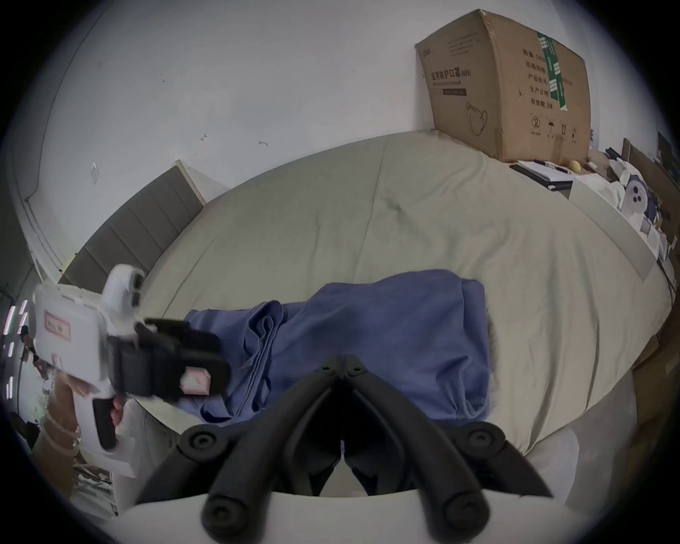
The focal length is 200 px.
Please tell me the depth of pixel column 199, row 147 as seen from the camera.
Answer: 89.2 cm
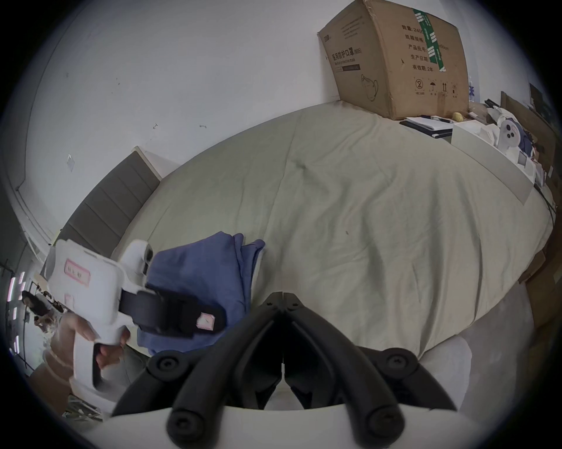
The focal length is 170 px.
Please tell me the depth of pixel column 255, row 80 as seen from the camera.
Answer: 76.8 cm
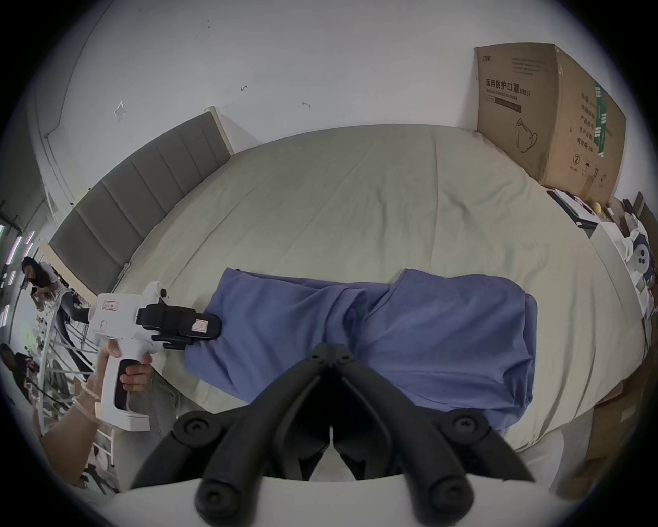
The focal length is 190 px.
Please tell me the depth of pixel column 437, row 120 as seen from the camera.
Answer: 74.0 cm
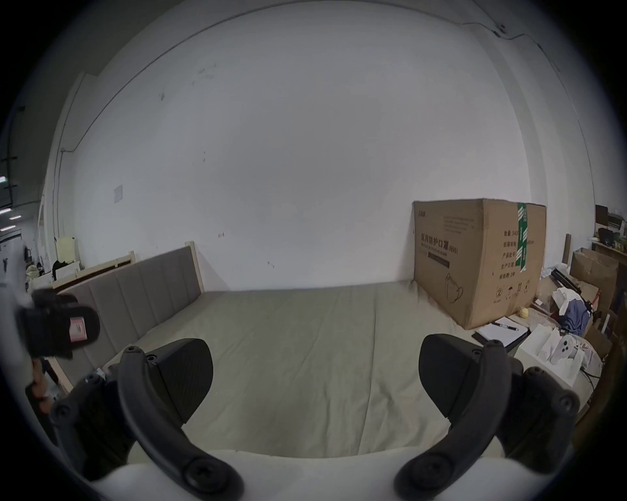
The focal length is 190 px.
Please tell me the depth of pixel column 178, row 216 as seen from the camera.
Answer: 117.2 cm
